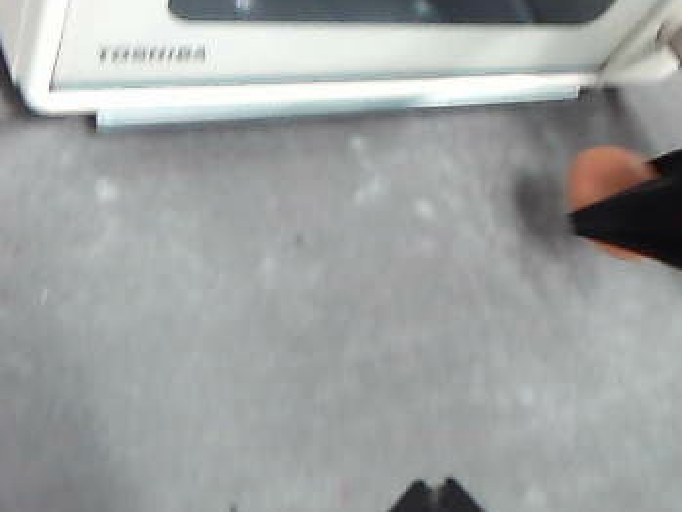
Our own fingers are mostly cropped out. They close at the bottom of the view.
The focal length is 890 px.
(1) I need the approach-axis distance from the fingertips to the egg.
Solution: 33.6cm
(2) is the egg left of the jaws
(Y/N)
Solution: N
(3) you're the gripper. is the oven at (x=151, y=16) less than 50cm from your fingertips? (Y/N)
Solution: Y
